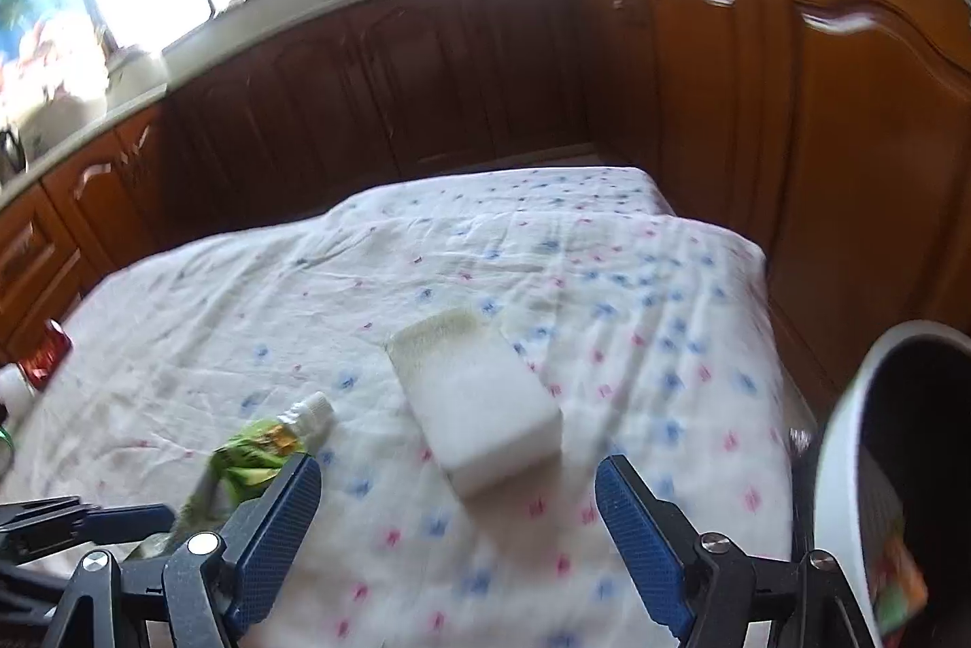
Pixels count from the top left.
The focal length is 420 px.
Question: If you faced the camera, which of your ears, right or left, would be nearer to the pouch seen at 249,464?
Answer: right

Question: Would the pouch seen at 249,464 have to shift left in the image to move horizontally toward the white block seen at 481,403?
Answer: no

